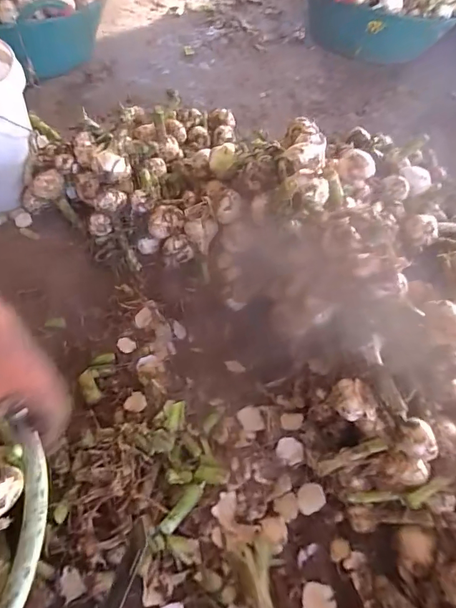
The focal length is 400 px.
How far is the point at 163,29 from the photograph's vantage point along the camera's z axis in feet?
3.734

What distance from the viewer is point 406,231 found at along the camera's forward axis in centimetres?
65.9

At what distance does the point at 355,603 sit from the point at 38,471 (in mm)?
370

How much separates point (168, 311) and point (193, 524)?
31.0 centimetres

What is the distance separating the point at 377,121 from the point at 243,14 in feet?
2.184

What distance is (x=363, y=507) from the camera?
50.8 cm

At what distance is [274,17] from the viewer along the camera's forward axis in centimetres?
128.8

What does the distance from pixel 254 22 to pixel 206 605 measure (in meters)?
1.498

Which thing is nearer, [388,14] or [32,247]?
[32,247]

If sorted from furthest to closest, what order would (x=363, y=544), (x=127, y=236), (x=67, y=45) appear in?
(x=67, y=45) → (x=127, y=236) → (x=363, y=544)

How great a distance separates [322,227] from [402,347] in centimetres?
17.4

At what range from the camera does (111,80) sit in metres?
0.991

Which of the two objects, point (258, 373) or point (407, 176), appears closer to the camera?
point (258, 373)

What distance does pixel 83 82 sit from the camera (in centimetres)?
97.0

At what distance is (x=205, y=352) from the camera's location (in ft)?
2.049

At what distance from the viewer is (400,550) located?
1.613ft

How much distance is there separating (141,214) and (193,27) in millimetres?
908

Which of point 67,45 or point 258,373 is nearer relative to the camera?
point 258,373

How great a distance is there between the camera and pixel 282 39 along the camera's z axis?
119.0 cm

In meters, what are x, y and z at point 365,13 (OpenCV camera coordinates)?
(0.387, -0.827, 1.060)

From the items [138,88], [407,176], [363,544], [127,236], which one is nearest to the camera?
[363,544]

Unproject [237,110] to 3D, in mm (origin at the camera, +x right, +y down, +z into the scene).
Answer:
(23, -507, 982)

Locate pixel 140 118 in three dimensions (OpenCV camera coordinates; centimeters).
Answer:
(-21.3, -45.1, 90.0)
